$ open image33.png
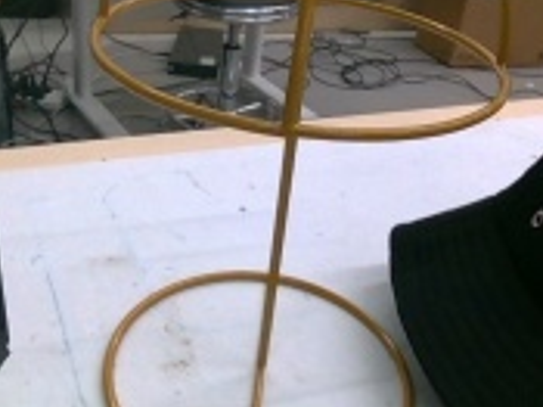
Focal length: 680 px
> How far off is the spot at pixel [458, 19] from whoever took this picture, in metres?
2.70 m
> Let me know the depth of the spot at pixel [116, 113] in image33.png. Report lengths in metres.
2.05 m
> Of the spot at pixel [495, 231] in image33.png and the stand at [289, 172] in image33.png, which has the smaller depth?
the stand at [289, 172] in image33.png
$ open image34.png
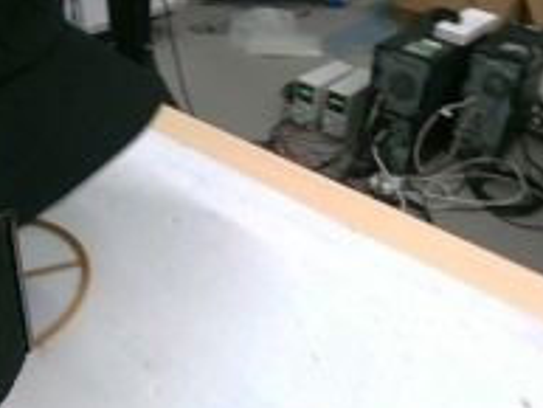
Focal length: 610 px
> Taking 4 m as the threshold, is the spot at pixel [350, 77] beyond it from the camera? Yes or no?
no
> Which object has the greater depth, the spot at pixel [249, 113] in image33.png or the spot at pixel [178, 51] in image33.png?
the spot at pixel [178, 51] in image33.png
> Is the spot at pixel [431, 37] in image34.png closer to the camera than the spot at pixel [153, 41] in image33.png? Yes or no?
yes
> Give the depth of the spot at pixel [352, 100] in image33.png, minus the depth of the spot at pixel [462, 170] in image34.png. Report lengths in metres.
0.61 m
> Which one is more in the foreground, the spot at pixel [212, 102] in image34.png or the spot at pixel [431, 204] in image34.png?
the spot at pixel [431, 204] in image34.png
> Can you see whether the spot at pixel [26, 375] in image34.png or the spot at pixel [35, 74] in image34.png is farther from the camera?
the spot at pixel [26, 375] in image34.png
